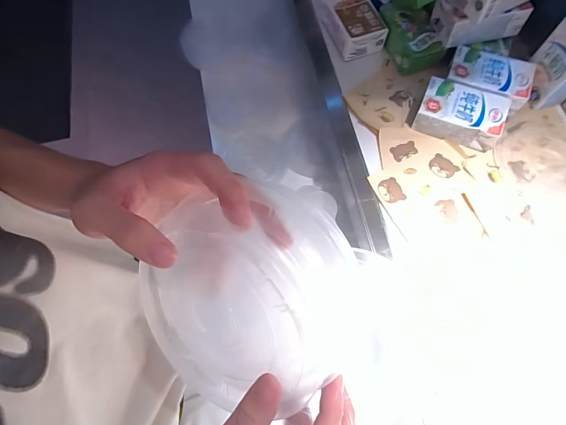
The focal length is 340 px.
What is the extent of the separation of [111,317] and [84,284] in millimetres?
40

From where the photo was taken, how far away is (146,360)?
0.307 metres

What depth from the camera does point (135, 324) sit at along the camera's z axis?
30.6 cm

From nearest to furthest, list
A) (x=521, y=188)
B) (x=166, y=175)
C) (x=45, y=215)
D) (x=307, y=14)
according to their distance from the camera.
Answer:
(x=166, y=175), (x=45, y=215), (x=521, y=188), (x=307, y=14)

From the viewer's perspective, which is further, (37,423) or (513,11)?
(513,11)

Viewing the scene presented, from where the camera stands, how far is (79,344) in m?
0.251

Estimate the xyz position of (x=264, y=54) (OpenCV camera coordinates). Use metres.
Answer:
(-0.037, -0.320, 0.687)

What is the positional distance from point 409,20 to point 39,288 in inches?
22.59

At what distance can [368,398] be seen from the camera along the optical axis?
0.441m

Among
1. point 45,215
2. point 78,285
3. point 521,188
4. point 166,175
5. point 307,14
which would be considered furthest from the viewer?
point 307,14

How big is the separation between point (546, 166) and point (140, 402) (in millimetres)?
541

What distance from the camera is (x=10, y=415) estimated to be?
186 millimetres

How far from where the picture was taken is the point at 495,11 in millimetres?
443

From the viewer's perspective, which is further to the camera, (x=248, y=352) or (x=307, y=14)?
(x=307, y=14)

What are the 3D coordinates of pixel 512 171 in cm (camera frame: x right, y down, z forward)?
(30.4, -5.5, 45.1)

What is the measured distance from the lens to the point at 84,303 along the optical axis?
25.9 cm

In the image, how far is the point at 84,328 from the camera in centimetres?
25.7

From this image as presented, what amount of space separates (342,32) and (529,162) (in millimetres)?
320

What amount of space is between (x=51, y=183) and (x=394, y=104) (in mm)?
448

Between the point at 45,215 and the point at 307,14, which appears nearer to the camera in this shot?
the point at 45,215

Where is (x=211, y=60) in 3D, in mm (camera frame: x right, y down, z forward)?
(-147, -311, 695)

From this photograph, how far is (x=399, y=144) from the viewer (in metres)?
0.482

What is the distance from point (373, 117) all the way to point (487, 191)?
0.183 m
